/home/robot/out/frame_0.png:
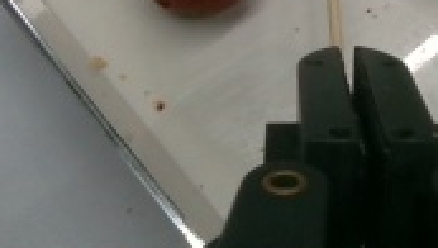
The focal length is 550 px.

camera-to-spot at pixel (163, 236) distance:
0.120 meters
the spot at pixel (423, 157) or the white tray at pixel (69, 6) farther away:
The white tray at pixel (69, 6)
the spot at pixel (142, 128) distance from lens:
0.126 meters
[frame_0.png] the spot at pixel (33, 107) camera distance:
0.134 meters
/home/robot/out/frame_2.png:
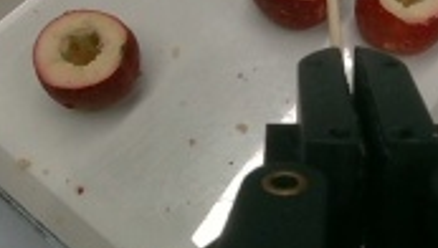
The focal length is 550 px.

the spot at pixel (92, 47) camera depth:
0.171 meters
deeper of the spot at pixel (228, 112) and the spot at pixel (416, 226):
The spot at pixel (228, 112)
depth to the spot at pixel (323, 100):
0.086 meters
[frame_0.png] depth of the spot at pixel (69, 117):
0.132 meters
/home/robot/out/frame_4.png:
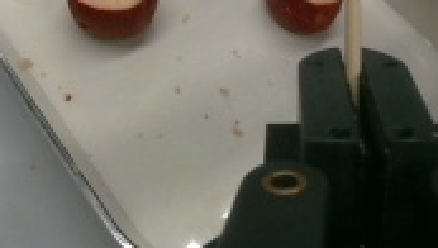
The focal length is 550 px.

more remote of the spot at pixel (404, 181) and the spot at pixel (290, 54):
The spot at pixel (290, 54)
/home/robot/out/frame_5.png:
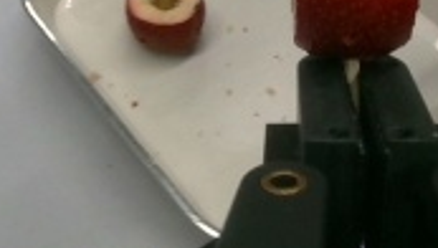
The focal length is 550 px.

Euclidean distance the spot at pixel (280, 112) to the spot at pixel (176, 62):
0.044 meters
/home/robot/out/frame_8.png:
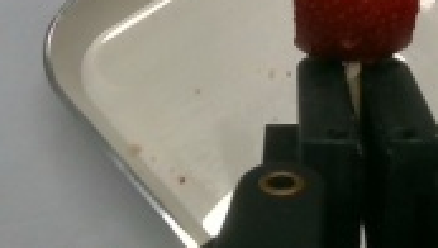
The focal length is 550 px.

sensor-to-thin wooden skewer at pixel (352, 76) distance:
0.091 meters
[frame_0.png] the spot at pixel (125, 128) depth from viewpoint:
0.124 meters
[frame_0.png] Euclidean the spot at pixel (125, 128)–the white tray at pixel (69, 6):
0.039 meters
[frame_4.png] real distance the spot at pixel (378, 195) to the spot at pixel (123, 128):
0.111 meters
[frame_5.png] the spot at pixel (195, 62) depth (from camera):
0.210 meters
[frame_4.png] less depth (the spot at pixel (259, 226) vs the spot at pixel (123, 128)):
The spot at pixel (259, 226)
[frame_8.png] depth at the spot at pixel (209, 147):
0.189 meters
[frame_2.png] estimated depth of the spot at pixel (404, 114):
0.079 meters
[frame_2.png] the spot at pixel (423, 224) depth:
0.073 meters
